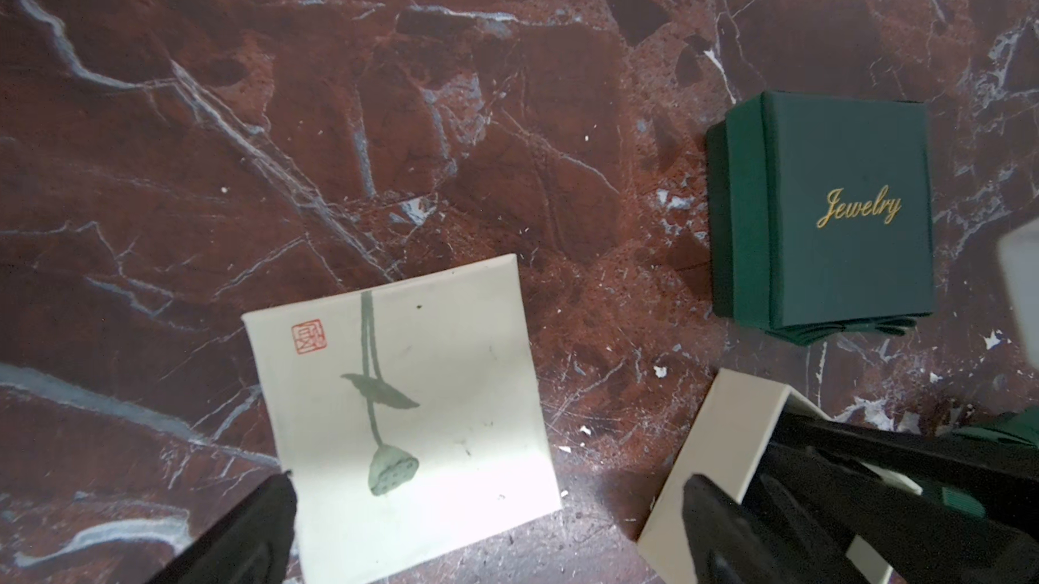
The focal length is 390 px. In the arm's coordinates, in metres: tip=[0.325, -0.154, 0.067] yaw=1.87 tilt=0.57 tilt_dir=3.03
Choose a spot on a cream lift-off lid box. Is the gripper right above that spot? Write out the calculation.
Cream lift-off lid box: at (397, 375)
Where the gripper would land: (467, 444)
Offset right in the picture ~ -0.023 m
Offset up in the picture ~ 0.023 m
Picture right, in the arm's axes = (cos(yaw), sin(yaw)) = (cos(1.87), sin(1.87)) = (-0.295, 0.956)
Picture up, in the arm's axes = (-sin(yaw), cos(yaw)) = (-0.956, -0.295)
Move = offset right * picture right + offset up * picture up = -0.023 * (-0.295, 0.956) + 0.023 * (-0.956, -0.295) = (-0.015, -0.029) m
New position = tip + move = (0.325, -0.154) + (-0.015, -0.029) = (0.310, -0.183) m
Length of the move = sqrt((-0.015)**2 + (-0.029)**2) = 0.033 m
Lined up (within 0.02 m)? 0.033 >= 0.02, so no
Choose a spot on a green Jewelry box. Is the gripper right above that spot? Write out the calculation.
Green Jewelry box: at (820, 218)
Where the gripper would land: (467, 444)
Offset right in the picture ~ 0.135 m
Offset up in the picture ~ 0.074 m
Picture right, in the arm's axes = (cos(yaw), sin(yaw)) = (cos(1.87), sin(1.87)) = (-0.295, 0.956)
Picture up, in the arm's axes = (-sin(yaw), cos(yaw)) = (-0.956, -0.295)
Move = offset right * picture right + offset up * picture up = 0.135 * (-0.295, 0.956) + 0.074 * (-0.956, -0.295) = (-0.111, 0.107) m
New position = tip + move = (0.325, -0.154) + (-0.111, 0.107) = (0.214, -0.047) m
Length of the move = sqrt((-0.111)**2 + 0.107**2) = 0.154 m
Lined up (within 0.02 m)? 0.154 >= 0.02, so no
